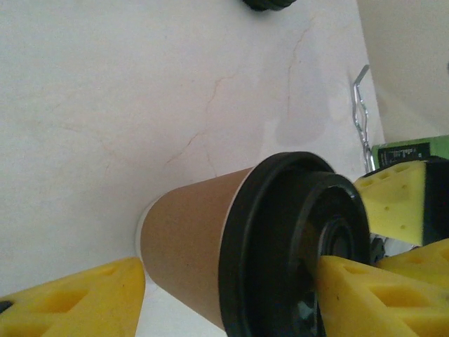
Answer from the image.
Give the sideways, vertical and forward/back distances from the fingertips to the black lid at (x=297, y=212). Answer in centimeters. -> 2.2 to the right, 2.1 up, 0.4 forward
